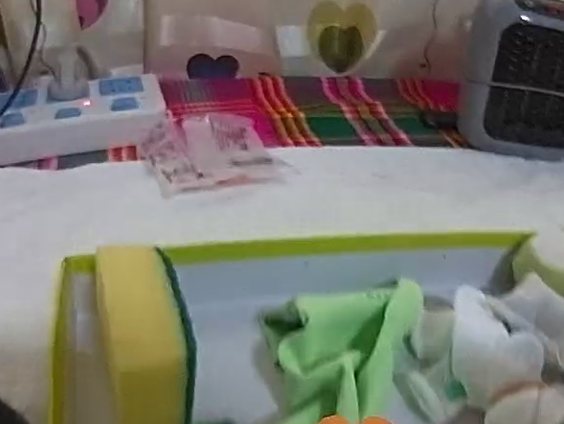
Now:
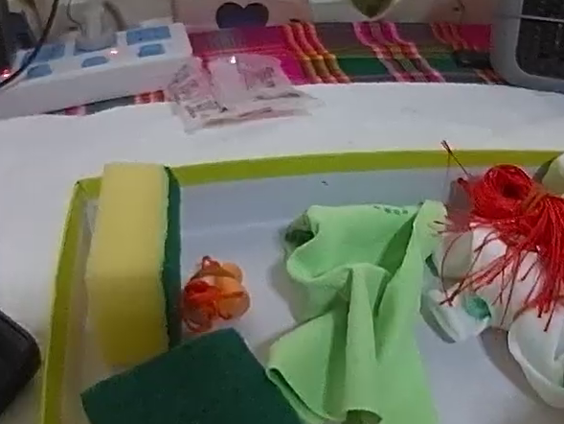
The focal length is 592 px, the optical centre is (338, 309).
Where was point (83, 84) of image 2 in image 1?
[57, 137]
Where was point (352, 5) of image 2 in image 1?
[321, 59]
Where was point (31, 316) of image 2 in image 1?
[19, 392]
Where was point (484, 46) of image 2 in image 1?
[450, 107]
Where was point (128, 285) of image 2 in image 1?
[129, 380]
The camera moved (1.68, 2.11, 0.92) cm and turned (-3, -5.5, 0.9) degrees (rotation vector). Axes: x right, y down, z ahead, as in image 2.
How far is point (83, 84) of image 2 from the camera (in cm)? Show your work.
In image 1: (57, 137)
Lens distortion: too large to triangulate
Depth ≈ 35.8 cm
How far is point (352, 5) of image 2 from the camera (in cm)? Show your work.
In image 1: (321, 59)
Lens distortion: too large to triangulate
Depth ≈ 48.5 cm
